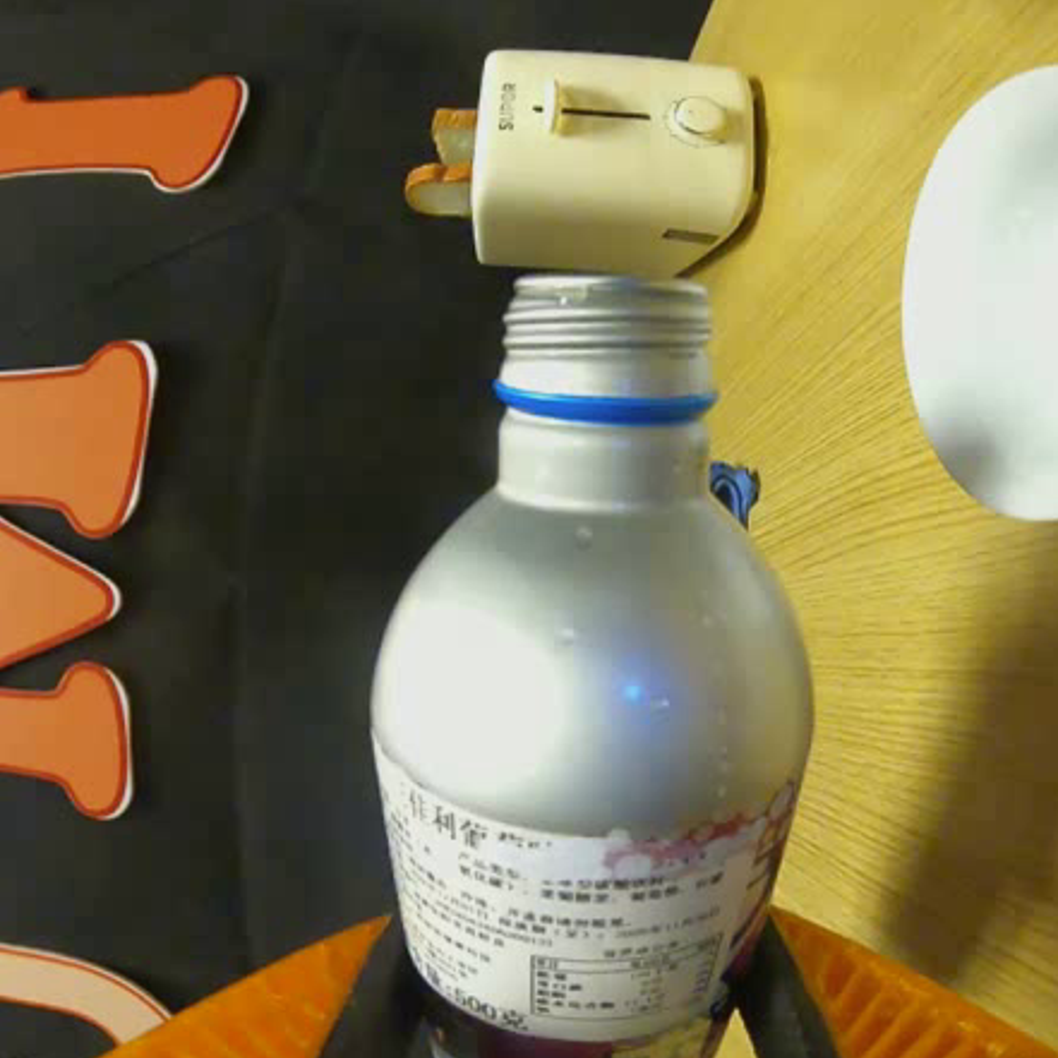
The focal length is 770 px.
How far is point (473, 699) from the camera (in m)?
0.082
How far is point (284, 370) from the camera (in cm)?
50.9
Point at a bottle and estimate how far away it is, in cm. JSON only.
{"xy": [588, 682], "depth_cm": 7.9}
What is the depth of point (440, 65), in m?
0.418
